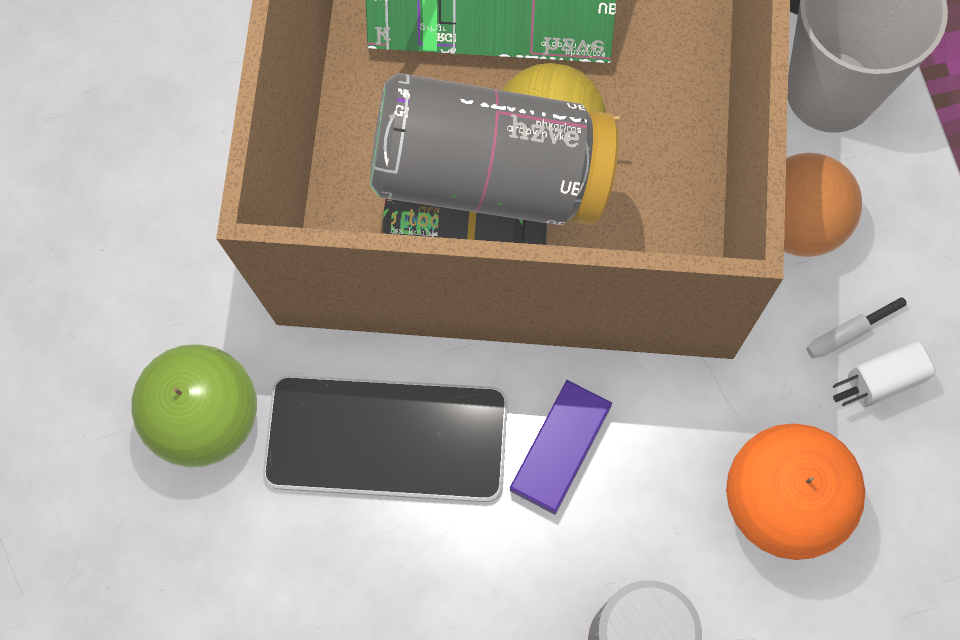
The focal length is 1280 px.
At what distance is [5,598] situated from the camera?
80.3cm

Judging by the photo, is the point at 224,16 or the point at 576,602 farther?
the point at 224,16

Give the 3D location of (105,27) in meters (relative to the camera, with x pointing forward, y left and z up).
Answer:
(0.912, 0.267, 0.209)

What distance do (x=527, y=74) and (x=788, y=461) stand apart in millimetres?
284

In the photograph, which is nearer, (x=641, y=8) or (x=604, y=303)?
(x=604, y=303)

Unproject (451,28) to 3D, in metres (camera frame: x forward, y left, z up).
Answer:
(0.857, 0.019, 0.195)

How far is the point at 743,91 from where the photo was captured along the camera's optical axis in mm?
803

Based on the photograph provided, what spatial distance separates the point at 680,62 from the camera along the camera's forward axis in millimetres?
884

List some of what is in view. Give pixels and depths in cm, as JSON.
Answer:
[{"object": "block", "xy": [560, 447], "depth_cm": 79.9}, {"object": "phone", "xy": [386, 438], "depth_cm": 81.4}]

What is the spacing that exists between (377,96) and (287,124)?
112mm

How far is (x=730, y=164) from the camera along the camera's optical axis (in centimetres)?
84.1

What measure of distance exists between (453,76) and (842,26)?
0.866ft

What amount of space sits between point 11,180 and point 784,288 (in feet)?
1.740

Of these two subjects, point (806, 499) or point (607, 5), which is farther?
point (607, 5)

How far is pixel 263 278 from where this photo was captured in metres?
0.746

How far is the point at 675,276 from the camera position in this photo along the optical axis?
67.6cm

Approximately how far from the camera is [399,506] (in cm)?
81.0

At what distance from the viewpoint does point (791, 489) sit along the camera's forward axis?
73.0cm
